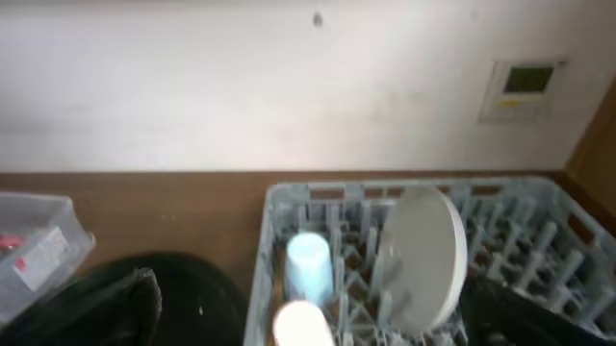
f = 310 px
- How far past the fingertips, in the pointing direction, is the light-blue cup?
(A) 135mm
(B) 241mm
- (B) 241mm
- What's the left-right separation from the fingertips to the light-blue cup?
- right: 4mm
